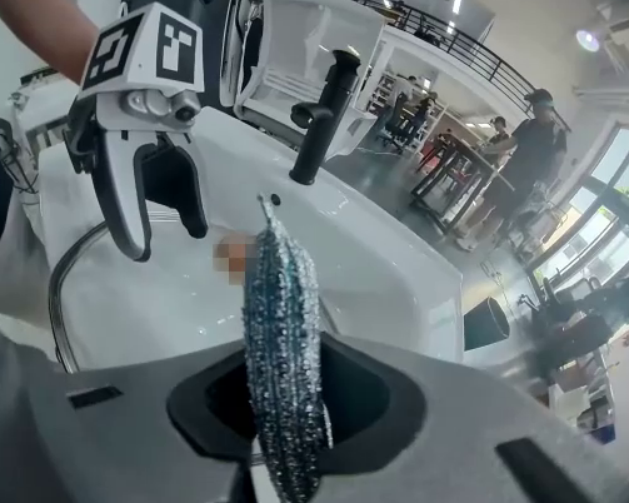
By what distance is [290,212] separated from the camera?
0.292 m

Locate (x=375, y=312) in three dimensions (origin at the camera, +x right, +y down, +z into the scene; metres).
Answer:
(0.089, 0.088, 0.263)

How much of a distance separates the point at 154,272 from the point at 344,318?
0.291 meters

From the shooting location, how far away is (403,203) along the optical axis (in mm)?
1860

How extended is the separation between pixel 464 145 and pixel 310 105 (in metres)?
1.847

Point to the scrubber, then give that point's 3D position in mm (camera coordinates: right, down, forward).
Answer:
(284, 352), at (-11, 39, 68)

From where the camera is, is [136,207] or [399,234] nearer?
[136,207]

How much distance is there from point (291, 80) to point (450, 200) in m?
2.248

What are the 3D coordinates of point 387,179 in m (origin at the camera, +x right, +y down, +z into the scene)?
(0.898, -0.869, 2.138)

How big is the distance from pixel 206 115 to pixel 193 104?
1.133 feet

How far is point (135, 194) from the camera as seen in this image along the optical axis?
3.76 inches

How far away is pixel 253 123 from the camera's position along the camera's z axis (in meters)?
0.688

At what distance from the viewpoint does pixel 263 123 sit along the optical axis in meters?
0.663

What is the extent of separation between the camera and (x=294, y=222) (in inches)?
11.64

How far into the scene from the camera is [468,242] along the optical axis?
5.935 ft

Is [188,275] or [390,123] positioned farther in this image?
[390,123]

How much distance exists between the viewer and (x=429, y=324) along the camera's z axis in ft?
0.706

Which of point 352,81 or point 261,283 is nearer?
point 261,283
